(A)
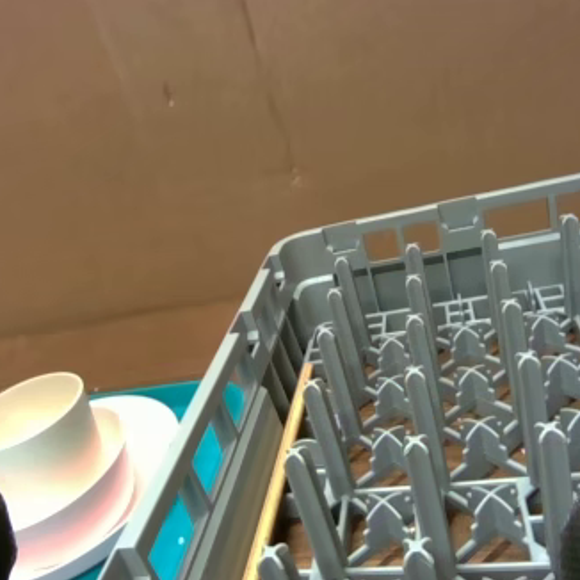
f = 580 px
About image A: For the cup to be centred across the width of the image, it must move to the right.
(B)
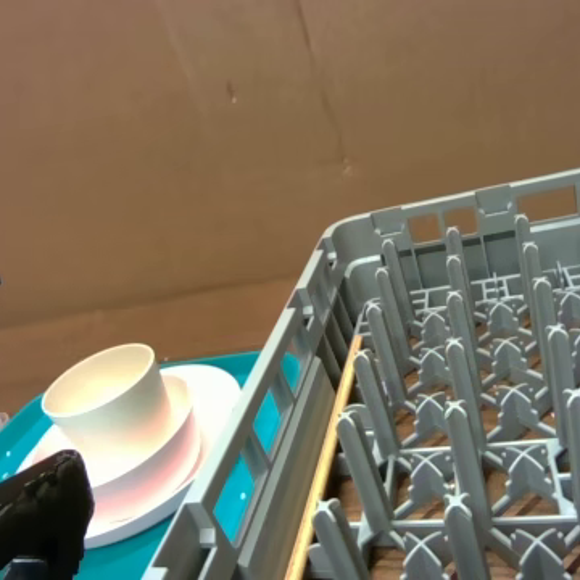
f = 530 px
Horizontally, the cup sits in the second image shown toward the left.
